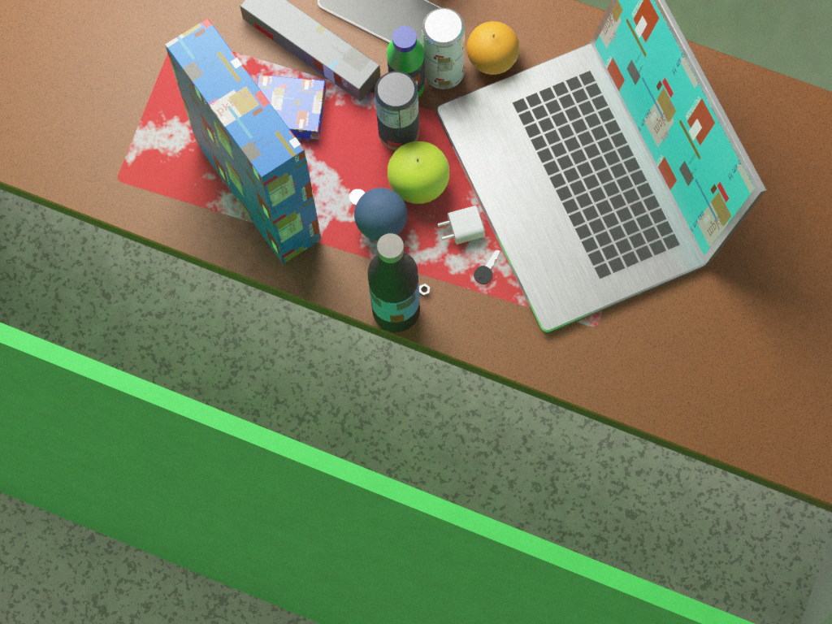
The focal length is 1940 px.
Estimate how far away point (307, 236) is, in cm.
241.3
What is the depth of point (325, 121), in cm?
250.4
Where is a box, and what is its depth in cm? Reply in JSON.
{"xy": [245, 140], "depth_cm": 218.4}
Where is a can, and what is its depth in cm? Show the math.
Location: (396, 109)
Edges: (376, 112), (418, 108)
Size in the image = sqrt((418 - 376)**2 + (112 - 108)**2) = 42 px
True size ~ 5.2 cm
Depth = focal length * true size / size in the image = 1940 * 5.2 / 42 = 240.2 cm
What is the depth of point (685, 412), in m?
2.374
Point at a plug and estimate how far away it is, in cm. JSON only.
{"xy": [464, 225], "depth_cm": 243.2}
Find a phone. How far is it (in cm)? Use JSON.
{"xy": [380, 15], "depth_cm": 254.2}
